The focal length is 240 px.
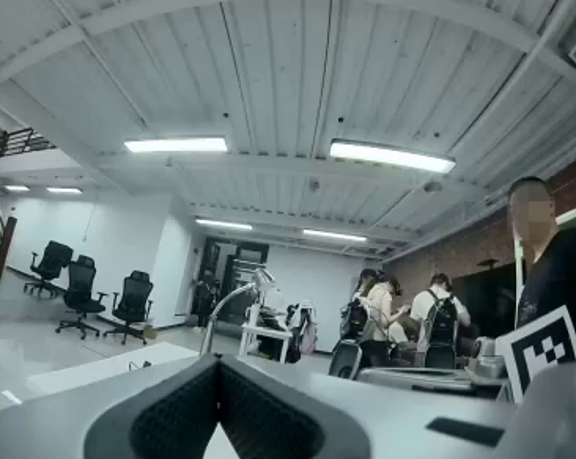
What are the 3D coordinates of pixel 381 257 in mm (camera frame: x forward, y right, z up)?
(5704, 2216, -623)

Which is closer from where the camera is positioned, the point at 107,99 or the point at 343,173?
the point at 107,99

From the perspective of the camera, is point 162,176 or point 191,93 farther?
point 162,176

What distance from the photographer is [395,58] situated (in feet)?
5.494

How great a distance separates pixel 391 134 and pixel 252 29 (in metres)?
1.728

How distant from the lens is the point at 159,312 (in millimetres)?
4077

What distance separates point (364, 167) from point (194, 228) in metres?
3.753

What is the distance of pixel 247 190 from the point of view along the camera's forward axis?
4041 mm

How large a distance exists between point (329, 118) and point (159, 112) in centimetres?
184.0

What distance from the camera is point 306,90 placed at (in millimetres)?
2059

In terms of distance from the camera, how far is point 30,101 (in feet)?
5.295

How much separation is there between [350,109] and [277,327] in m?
2.557

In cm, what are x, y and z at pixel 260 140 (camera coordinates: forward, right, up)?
(277.5, -29.5, 106.8)

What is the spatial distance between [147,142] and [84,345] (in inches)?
105.75

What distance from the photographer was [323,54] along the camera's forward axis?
170.1cm

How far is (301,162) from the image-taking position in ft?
9.946

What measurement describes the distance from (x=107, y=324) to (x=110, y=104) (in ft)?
11.594

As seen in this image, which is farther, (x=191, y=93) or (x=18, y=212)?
(x=18, y=212)

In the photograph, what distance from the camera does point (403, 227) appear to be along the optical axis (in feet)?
15.904

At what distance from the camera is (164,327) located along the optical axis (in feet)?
14.252

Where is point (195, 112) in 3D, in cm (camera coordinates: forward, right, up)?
(229.8, -92.8, 129.7)
